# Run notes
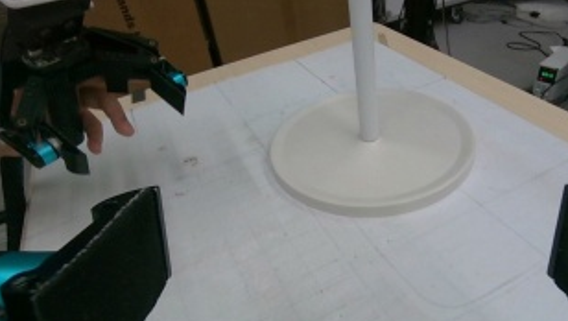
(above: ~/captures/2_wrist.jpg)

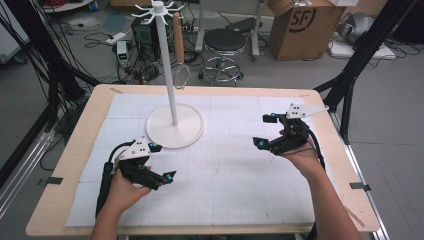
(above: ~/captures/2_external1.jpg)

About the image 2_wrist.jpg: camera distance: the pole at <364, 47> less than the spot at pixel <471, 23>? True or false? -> True
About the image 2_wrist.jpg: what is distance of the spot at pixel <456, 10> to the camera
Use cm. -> Approx. 236.6 centimeters
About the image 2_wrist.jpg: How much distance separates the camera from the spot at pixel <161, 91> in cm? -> Approx. 35.3 centimeters
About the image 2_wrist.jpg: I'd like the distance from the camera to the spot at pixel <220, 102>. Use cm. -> Approx. 55.8 centimeters
